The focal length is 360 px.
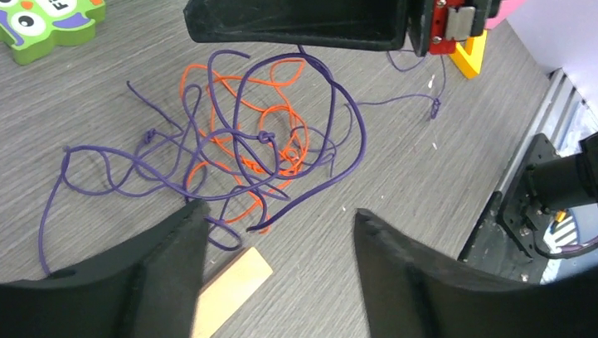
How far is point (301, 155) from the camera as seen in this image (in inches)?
12.44

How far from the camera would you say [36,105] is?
22.5cm

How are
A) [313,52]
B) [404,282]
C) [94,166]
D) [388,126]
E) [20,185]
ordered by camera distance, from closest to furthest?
[404,282] < [20,185] < [94,166] < [313,52] < [388,126]

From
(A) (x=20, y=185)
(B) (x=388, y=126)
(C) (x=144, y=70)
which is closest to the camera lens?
(A) (x=20, y=185)

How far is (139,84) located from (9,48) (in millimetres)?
81

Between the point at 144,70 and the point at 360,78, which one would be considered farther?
the point at 360,78

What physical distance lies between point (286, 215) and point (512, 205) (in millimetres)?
308

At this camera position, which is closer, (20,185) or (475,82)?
(20,185)

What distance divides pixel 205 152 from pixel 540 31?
0.67 m

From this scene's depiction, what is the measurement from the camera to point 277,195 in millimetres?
291

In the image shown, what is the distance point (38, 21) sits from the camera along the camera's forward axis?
0.731 ft

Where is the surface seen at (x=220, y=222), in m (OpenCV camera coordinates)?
(-0.058, 0.039, 0.263)

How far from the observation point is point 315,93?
34.7 centimetres

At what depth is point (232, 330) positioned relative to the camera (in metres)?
0.24

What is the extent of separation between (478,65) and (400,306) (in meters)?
0.48

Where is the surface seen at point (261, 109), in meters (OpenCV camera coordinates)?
(-0.033, -0.051, 0.310)

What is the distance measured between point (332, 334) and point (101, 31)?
0.954ft

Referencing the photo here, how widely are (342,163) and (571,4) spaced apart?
551 mm

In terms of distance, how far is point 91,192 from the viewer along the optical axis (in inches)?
8.92

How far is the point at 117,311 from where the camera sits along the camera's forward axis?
2.65 inches

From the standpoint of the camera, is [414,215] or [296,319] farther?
[414,215]

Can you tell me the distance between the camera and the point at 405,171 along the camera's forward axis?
0.38m

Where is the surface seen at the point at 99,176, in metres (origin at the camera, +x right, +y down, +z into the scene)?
(-0.132, 0.005, 0.232)
